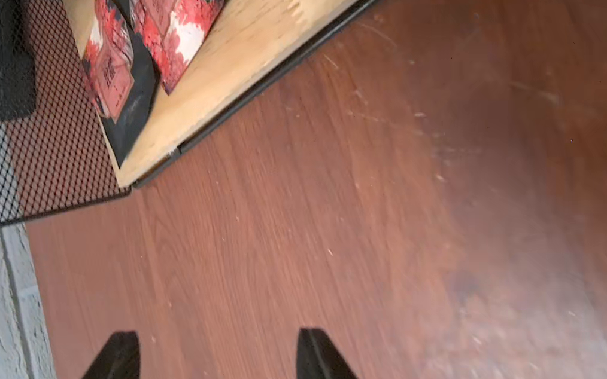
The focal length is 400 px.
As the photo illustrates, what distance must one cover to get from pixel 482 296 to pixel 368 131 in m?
0.060

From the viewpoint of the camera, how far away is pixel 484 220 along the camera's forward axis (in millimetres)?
140

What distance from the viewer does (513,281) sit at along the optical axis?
0.459ft

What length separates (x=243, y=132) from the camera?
0.198 metres

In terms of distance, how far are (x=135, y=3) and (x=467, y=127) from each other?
0.171 metres

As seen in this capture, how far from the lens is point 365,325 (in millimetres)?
178

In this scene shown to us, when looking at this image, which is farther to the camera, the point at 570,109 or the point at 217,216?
the point at 217,216

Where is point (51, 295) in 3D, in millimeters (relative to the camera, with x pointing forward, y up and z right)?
(450, -119, -300)

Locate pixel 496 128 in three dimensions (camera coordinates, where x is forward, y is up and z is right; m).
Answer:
(0.132, 0.018, 0.055)

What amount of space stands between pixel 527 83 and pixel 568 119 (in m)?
0.013

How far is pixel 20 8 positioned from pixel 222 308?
354 millimetres

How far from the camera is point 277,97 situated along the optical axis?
0.589ft

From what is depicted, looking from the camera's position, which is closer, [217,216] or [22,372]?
[217,216]

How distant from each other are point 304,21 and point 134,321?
267mm

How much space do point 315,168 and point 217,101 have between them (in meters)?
0.058

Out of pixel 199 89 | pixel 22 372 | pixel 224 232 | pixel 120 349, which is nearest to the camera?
pixel 120 349

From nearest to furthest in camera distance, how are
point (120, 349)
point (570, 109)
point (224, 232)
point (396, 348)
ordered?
point (120, 349) → point (570, 109) → point (396, 348) → point (224, 232)

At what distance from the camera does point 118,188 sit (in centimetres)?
27.7

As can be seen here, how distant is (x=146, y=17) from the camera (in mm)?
193

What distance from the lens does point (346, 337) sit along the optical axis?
18.5cm

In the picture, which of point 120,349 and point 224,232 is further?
point 224,232

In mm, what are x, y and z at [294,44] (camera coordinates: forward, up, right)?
(159, 55, -5)

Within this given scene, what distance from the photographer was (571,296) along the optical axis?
13.2 centimetres
